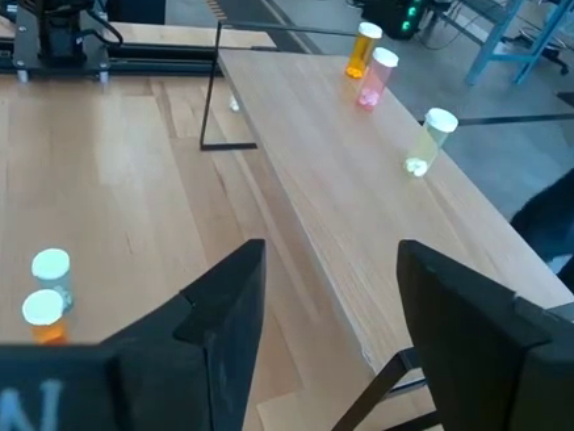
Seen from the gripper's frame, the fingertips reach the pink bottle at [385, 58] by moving 9 cm to the right, 3 cm up and 36 cm forward.
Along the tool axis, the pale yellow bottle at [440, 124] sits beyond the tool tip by 27 cm.
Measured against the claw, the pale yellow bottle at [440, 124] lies right.
